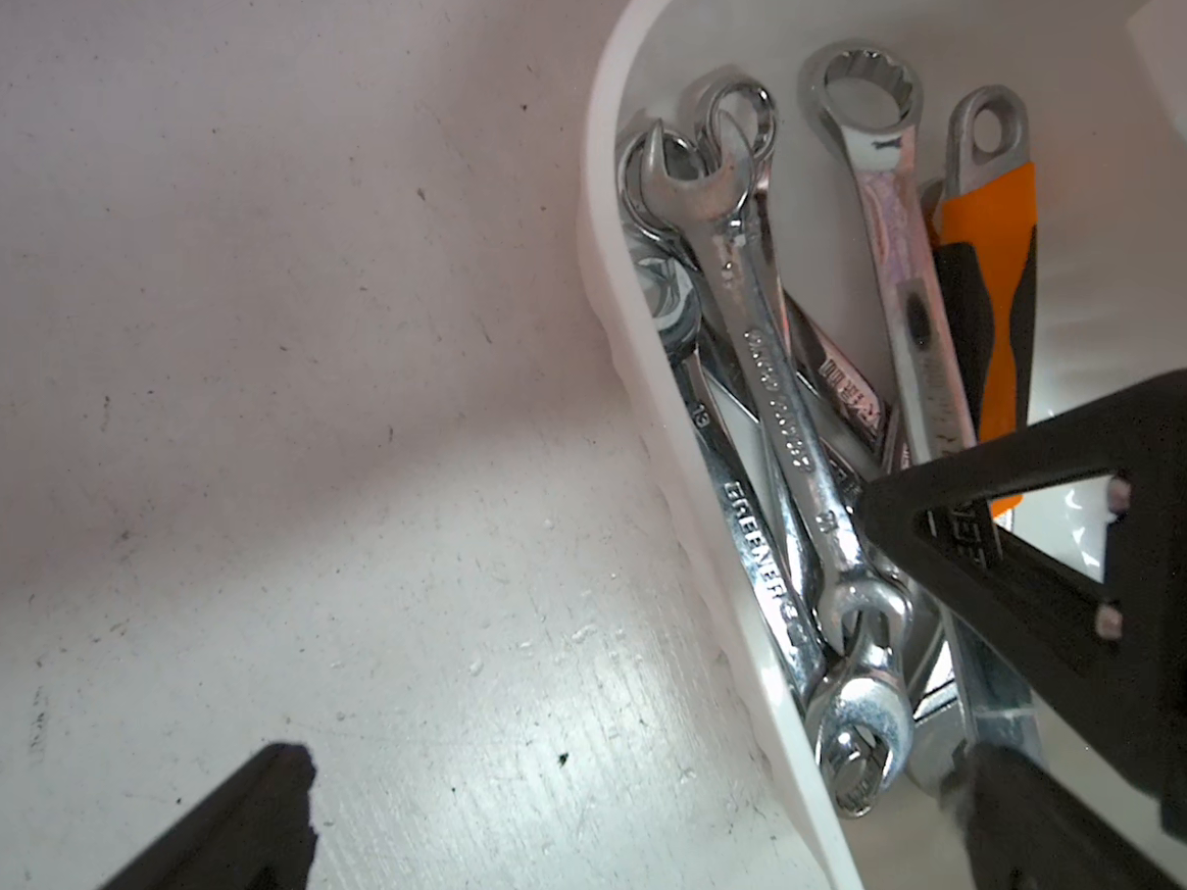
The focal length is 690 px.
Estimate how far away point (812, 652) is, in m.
0.203
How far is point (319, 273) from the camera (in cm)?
17.1
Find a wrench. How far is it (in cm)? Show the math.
Pixel: (861, 602)
Edges: (701, 176), (893, 781)
Size in the image = sqrt((893 - 701)^2 + (781 - 176)^2) = 635 px
Real size: about 17.7 cm
Distance = focal length * real size / size in the image = 690 * 17.7 / 635 = 19.2 cm
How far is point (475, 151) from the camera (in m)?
0.181
